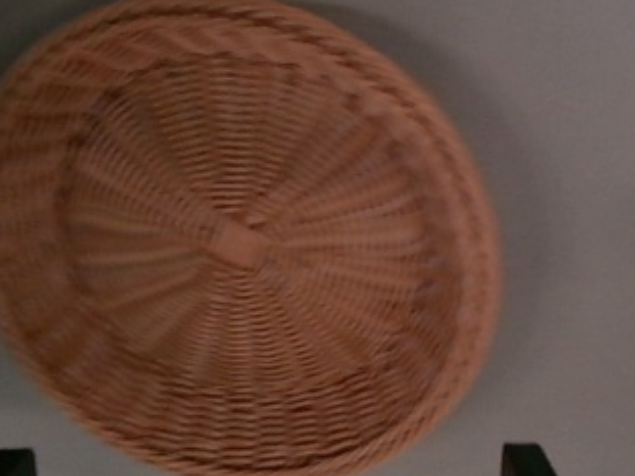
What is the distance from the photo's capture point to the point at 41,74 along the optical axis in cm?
39.7

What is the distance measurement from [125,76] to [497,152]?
0.206 meters

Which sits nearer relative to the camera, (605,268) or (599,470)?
(605,268)

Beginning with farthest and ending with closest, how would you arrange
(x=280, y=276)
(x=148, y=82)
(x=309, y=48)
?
(x=280, y=276)
(x=148, y=82)
(x=309, y=48)

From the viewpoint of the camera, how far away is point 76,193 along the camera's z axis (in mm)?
473

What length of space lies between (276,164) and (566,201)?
0.163 meters

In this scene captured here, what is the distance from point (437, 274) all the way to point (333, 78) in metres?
0.123

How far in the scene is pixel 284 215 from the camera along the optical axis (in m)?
0.449

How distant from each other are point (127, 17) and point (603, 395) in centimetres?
35.3

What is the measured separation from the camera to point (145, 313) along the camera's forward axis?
50.1 centimetres

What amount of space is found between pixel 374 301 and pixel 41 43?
22.6cm

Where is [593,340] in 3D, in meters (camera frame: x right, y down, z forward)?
(0.166, 0.061, 0.469)

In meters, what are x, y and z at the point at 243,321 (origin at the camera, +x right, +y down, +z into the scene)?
(-0.044, 0.050, 0.488)

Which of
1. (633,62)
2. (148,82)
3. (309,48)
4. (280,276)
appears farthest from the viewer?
(280,276)

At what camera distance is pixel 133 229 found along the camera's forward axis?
47.5 centimetres

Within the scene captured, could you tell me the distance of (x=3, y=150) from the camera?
1.397ft

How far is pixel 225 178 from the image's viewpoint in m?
0.448

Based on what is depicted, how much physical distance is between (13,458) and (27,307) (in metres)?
0.354

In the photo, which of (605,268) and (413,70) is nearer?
(413,70)

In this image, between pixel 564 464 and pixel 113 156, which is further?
pixel 564 464

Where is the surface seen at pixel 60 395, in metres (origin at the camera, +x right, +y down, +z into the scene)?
(-0.152, 0.093, 0.486)

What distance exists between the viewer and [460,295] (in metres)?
0.414

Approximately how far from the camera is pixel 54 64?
0.394m
